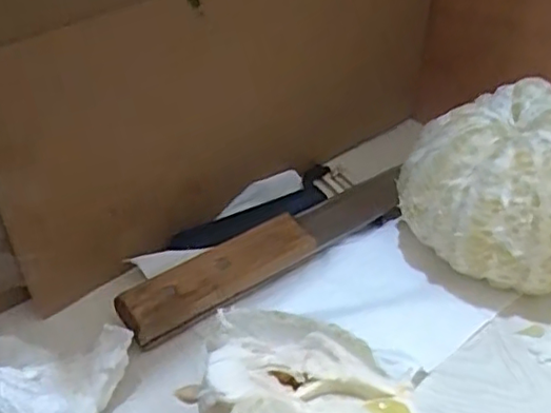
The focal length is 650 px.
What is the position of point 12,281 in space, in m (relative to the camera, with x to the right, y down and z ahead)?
(-0.129, 0.037, 0.325)

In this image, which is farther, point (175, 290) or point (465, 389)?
point (175, 290)

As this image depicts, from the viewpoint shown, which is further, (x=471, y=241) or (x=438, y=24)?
(x=438, y=24)

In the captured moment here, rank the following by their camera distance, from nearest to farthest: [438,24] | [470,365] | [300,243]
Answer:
[470,365] → [300,243] → [438,24]

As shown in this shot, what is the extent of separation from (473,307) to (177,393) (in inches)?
6.20

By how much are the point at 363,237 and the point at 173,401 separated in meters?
0.146

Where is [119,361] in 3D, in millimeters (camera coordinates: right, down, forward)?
(-70, 70, 296)

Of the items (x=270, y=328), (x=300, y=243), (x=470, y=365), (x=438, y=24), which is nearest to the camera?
(x=270, y=328)

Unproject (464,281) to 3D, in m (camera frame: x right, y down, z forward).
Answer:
(0.103, 0.041, 0.351)

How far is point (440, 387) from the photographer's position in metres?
0.301

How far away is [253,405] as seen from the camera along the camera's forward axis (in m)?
0.228

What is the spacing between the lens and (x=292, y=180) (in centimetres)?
42.0

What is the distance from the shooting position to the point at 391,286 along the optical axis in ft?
1.150

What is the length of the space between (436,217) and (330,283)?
6.8 cm

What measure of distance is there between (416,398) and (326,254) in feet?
0.339

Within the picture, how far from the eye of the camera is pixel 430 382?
304 millimetres

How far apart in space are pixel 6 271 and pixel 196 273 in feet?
0.297

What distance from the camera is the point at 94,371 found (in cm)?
29.4

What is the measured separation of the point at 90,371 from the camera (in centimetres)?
29.5

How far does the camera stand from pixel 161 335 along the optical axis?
12.89 inches

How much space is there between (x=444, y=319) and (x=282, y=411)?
13.3 centimetres

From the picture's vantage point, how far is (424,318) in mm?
331

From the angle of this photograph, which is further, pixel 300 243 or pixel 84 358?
pixel 300 243
